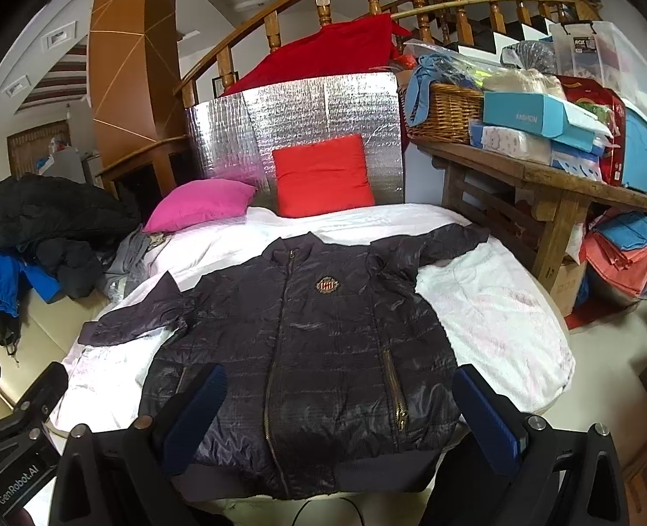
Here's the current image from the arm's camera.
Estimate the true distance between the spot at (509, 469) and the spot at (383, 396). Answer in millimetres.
Approx. 278 millimetres.
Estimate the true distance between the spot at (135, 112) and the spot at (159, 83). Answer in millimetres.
Approx. 193 millimetres.
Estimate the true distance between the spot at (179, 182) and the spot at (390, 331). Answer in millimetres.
Approx. 1165 millimetres.
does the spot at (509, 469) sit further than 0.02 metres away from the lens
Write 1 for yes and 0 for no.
1
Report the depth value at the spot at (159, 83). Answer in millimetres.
Approx. 880 millimetres.
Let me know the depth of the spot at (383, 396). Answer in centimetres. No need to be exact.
Approx. 31 centimetres.
